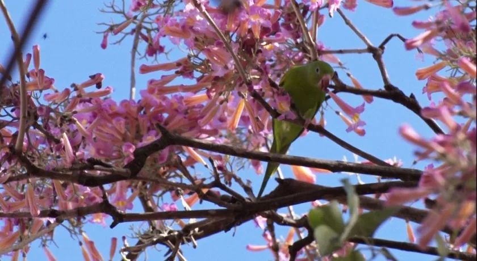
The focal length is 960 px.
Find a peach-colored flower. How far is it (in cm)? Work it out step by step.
Location: (162, 66)
Edges: (139, 70), (186, 60)
Size in pixels = sqrt((186 - 139)^2 + (70 - 60)^2) = 48 px
True size: about 6.6 cm
Distance = focal length * true size / size in pixels = 960 * 6.6 / 48 = 132.0 cm
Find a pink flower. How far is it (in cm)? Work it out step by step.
Location: (347, 106)
Edges: (328, 94), (360, 113)
Size in pixels = sqrt((360 - 328)^2 + (113 - 94)^2) = 37 px
True size: about 5.2 cm
Distance = focal length * true size / size in pixels = 960 * 5.2 / 37 = 134.9 cm
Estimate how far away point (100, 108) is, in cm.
128.2
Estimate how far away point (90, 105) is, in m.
1.296
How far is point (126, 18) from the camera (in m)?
1.440
